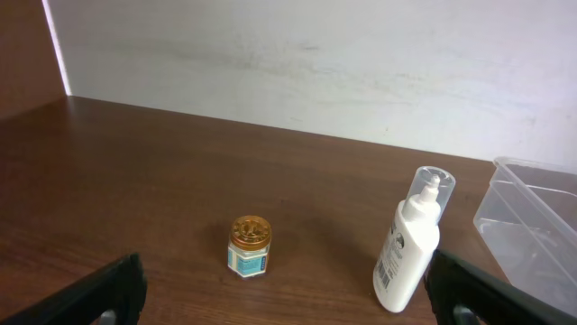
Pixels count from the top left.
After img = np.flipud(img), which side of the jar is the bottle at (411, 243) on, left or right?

Right.

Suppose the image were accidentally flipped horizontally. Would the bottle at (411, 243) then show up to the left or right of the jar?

Left.

